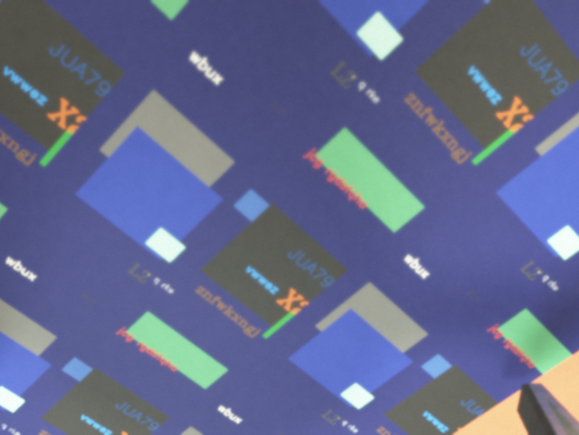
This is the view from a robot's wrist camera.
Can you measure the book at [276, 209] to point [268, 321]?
2.5 cm

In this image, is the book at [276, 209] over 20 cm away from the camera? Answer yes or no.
No

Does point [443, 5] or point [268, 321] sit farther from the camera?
Point [268, 321]

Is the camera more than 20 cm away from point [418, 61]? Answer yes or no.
No

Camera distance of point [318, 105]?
9.7 cm

